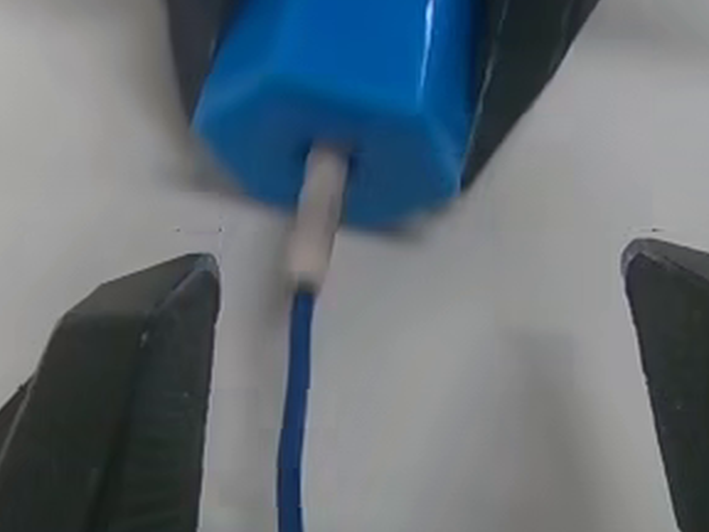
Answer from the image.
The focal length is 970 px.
**How far from the camera would you say the spot at pixel column 55, row 378 is? In centimetres, please.**
roughly 7 cm

**If I'm looking through this camera, how far away is the spot at pixel column 13, row 146? In centimetres, please.**
roughly 12 cm

**Check whether the distance from the camera to the spot at pixel column 299, row 346 is below 5 cm. Reply YES or NO.**
NO

**How far away from the viewer does the spot at pixel column 240, row 355 sit? In centimetres, please.**
roughly 11 cm

**From this vantage point, how far off is the spot at pixel column 466, row 454? In centimetres, please.**
roughly 11 cm

